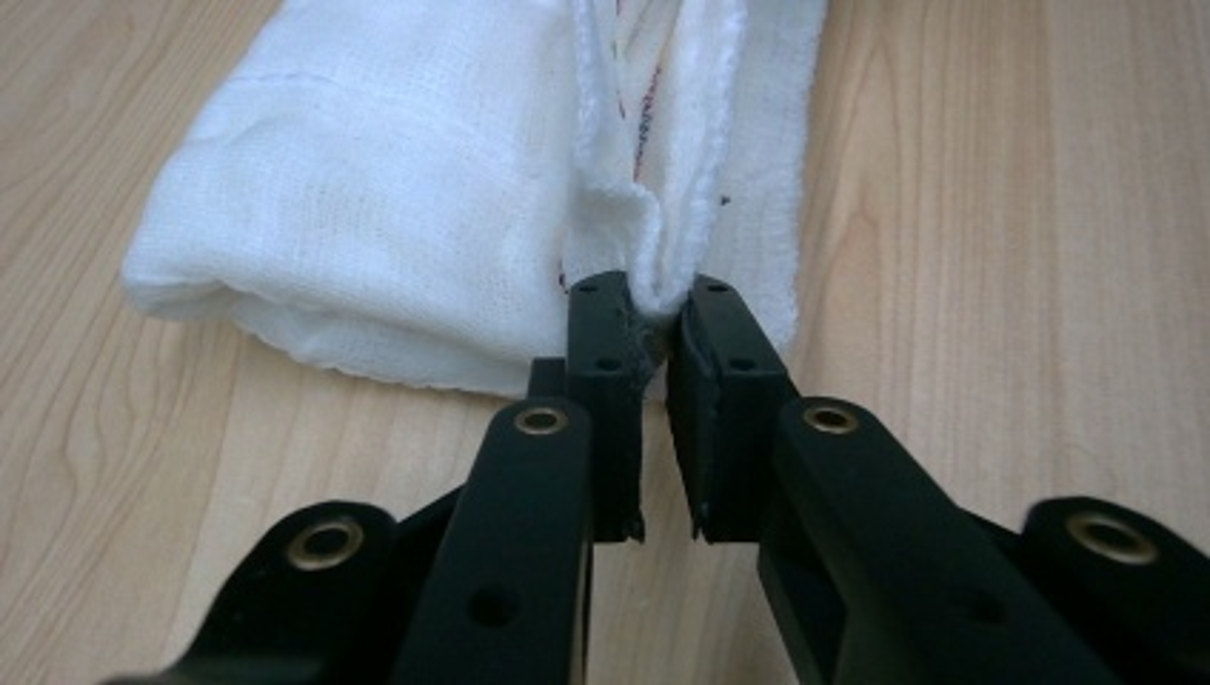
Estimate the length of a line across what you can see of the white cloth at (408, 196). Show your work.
Actual span ≈ 12.8 cm
Endpoints: (152, 196), (800, 196)
Span in pixels = 800 - 152 = 648 px
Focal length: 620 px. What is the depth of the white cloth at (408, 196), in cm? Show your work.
Distance from the camera = focal length * actual span / span in pixels = 620 * 12.8 / 648 = 12.2 cm
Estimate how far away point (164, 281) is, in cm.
11.4
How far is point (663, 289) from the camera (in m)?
0.099
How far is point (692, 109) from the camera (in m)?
0.109
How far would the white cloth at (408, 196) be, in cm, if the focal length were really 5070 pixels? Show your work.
Distance from the camera = focal length * actual span / span in pixels = 5070 * 12.8 / 648 = 100.1 cm
